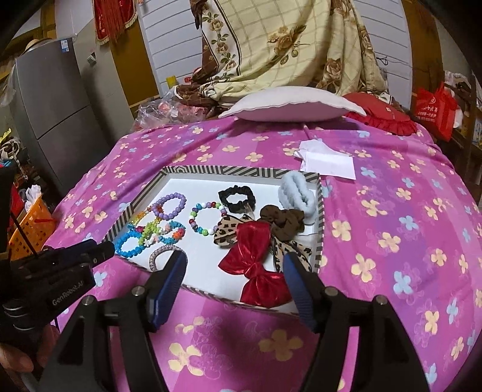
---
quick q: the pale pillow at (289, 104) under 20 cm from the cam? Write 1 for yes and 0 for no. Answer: 0
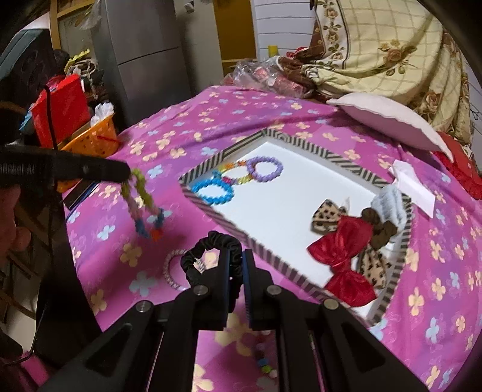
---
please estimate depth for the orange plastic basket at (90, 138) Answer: approximately 39.7 cm
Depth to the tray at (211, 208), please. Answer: approximately 23.6 cm
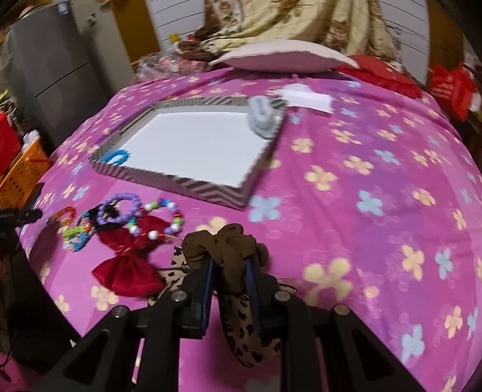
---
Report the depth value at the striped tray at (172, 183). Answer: approximately 22.5 cm
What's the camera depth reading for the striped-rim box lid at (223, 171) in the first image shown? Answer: approximately 35.4 cm
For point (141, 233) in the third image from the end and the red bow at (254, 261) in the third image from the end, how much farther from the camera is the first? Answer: approximately 9.2 cm
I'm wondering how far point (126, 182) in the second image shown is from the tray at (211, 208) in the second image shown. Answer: approximately 12.0 cm
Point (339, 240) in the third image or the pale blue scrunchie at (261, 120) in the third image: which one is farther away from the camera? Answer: the pale blue scrunchie at (261, 120) in the third image
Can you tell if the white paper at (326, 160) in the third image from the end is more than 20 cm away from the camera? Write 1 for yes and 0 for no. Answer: 1
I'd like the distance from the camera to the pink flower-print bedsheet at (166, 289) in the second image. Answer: approximately 20.3 cm
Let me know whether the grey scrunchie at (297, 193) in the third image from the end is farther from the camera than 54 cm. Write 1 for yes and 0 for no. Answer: 0
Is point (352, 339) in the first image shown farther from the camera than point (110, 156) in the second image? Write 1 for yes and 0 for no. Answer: 0
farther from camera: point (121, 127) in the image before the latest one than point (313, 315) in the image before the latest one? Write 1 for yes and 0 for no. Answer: 1
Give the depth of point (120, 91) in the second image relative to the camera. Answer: approximately 91.9 cm
